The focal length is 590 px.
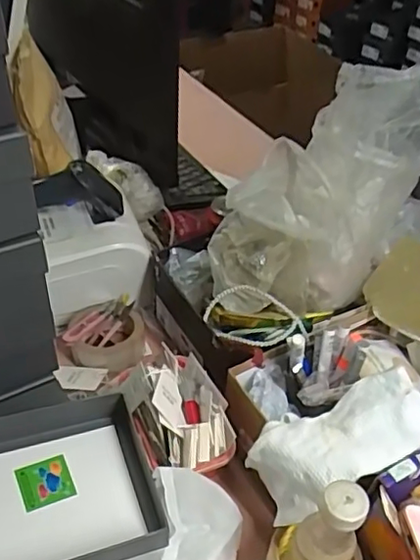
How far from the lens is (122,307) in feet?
2.759

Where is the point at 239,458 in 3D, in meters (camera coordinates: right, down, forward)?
(0.034, 0.207, 0.663)

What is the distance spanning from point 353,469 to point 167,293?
364mm

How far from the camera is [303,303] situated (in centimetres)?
73.1

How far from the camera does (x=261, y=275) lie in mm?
694

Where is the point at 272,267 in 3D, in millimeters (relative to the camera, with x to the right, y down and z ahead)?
(73, -12, 697)

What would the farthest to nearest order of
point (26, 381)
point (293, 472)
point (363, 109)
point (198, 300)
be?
point (198, 300) → point (363, 109) → point (26, 381) → point (293, 472)

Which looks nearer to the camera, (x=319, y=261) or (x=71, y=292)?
(x=319, y=261)

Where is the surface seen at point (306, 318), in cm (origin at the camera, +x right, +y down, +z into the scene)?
(12.0, 5.0, 72.9)

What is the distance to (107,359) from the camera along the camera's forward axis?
30.61 inches

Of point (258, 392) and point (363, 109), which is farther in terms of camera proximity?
point (363, 109)

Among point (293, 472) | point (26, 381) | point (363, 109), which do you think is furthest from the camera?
point (363, 109)

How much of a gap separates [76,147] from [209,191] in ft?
0.778

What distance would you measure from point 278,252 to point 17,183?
29.9 centimetres

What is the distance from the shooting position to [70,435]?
60.6cm

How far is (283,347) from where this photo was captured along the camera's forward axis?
701 mm

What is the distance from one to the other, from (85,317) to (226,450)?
0.289 meters

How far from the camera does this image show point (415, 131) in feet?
2.478

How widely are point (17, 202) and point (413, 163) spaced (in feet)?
1.534

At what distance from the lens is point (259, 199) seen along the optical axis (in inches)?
28.36

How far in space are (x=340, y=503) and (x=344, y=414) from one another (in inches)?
5.54

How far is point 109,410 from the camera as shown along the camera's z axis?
61.2 cm

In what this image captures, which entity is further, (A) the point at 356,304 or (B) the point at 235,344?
(A) the point at 356,304
